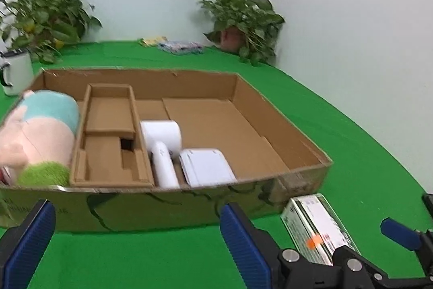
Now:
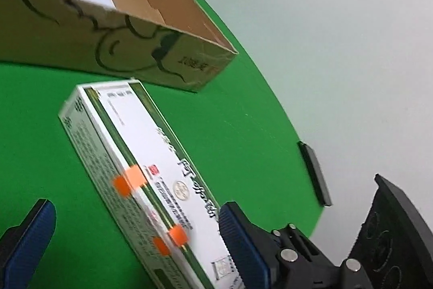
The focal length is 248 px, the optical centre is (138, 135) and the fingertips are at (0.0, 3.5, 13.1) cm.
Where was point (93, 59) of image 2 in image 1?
[214, 215]
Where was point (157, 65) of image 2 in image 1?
[266, 202]
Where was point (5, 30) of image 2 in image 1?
[146, 214]
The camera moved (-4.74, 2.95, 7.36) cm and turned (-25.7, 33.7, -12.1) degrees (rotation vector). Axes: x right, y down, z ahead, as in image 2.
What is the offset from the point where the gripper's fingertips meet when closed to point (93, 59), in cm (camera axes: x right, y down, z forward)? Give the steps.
In image 1: (214, 215)
Lens distortion: too large to triangulate
Depth ≈ 20.1 cm
Right of the camera ≈ -3.8 cm
Down from the camera ≈ -6.4 cm
From the fingertips = (right, down, depth) - fingertips = (-3.8, -6.4, 20.1) - (0.0, 3.5, 13.1) = (-3.8, -9.9, 7.0) cm
Would the fingertips close on that exact spot? no
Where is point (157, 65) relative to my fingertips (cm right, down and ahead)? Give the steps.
In image 1: (266, 202)
Lens distortion: too large to triangulate
Depth ≈ 24.0 cm
Right of the camera ≈ 1.9 cm
Down from the camera ≈ -7.0 cm
From the fingertips = (right, down, depth) - fingertips = (1.9, -7.0, 24.0) - (0.0, 3.5, 13.1) = (1.9, -10.5, 10.9) cm
Would the fingertips close on that exact spot? no
